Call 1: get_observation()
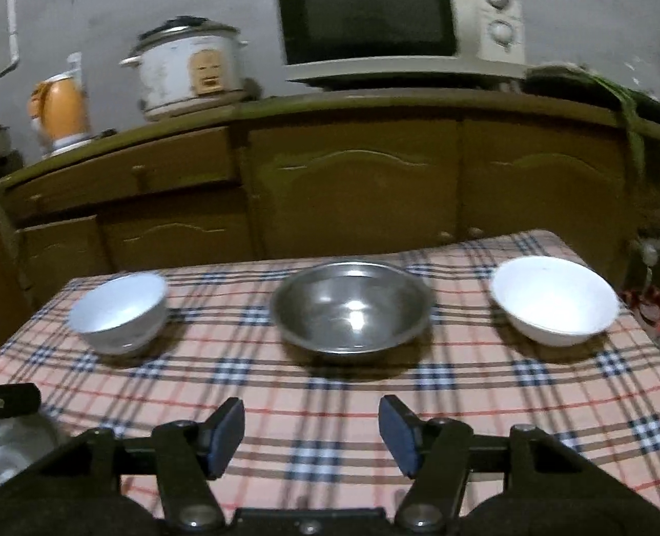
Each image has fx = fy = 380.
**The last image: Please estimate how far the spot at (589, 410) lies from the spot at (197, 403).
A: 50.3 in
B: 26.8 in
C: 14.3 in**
C

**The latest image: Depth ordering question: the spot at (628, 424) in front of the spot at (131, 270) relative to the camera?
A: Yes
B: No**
A

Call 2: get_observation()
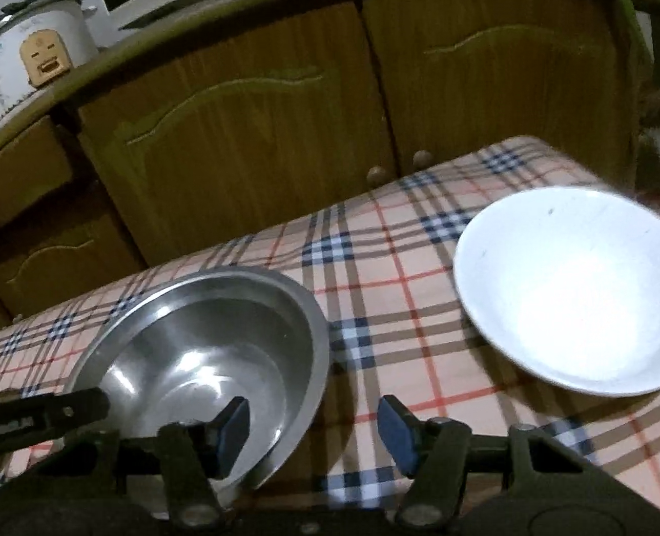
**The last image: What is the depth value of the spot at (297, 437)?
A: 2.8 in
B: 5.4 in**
B

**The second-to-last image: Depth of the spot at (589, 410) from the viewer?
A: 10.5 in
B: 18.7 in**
A

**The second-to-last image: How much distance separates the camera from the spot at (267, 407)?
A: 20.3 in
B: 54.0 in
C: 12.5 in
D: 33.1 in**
C

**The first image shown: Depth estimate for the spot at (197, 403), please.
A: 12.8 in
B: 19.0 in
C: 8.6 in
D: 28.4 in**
A

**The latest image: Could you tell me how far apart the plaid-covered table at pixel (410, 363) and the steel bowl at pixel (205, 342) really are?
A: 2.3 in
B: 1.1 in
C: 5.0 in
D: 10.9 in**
C

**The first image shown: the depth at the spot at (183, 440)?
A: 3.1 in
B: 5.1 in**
A

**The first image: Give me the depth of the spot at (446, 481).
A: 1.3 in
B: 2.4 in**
B

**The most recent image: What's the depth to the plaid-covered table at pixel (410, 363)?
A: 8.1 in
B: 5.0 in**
A

